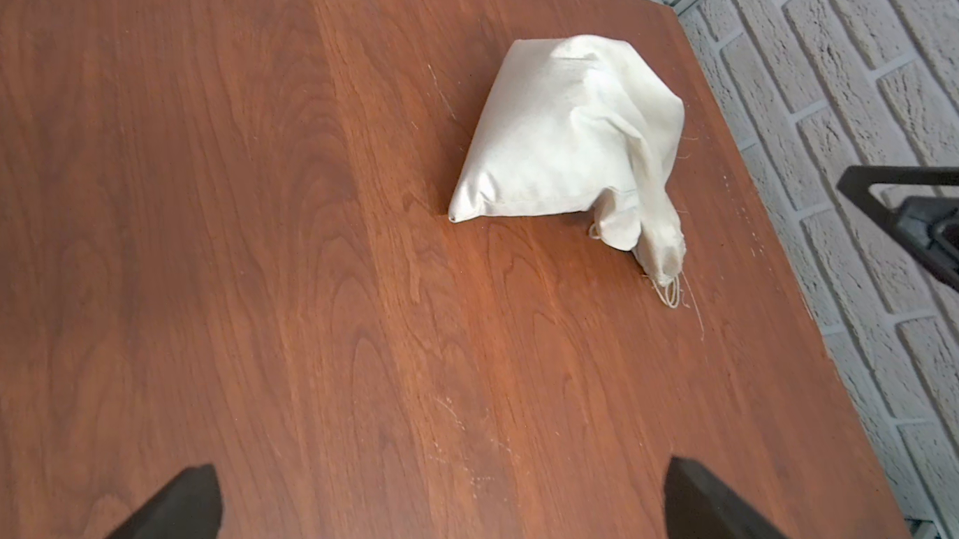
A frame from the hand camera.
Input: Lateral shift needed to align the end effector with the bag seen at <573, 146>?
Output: Right by 87 millimetres.
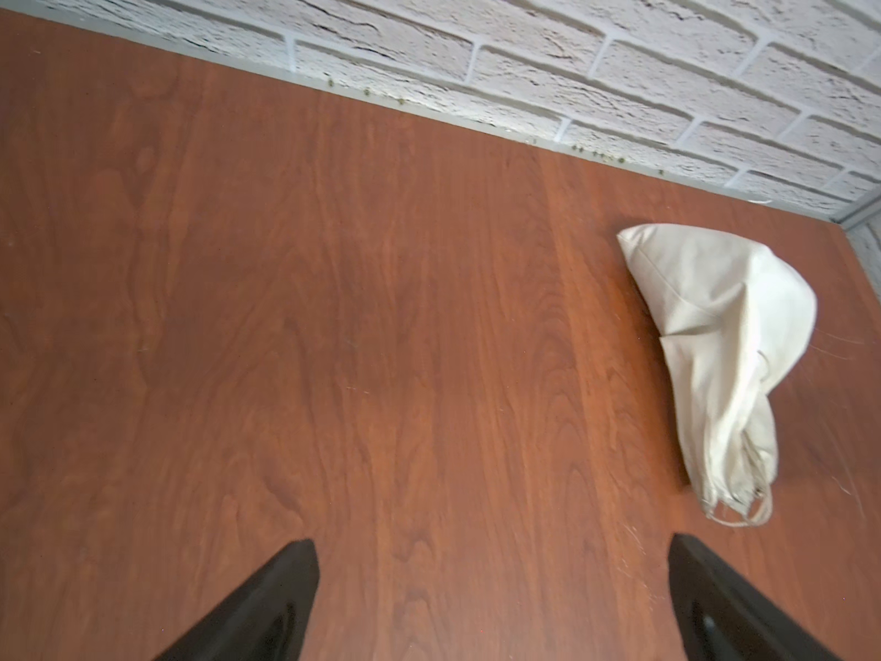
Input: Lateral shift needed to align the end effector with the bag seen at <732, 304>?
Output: Right by 207 millimetres.
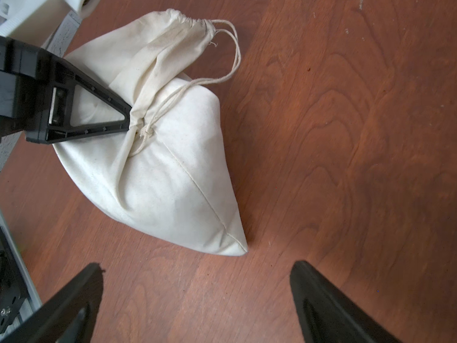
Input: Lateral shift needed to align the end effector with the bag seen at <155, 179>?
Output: Left by 37 millimetres.
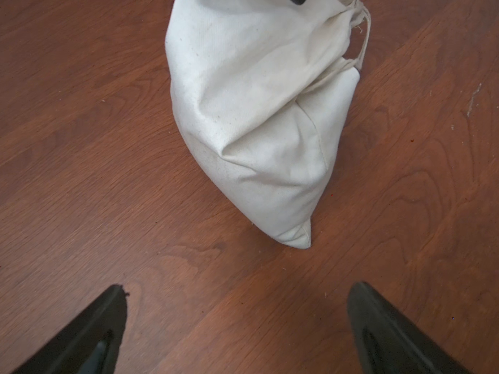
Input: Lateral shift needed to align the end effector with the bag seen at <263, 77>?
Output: Right by 12 millimetres.
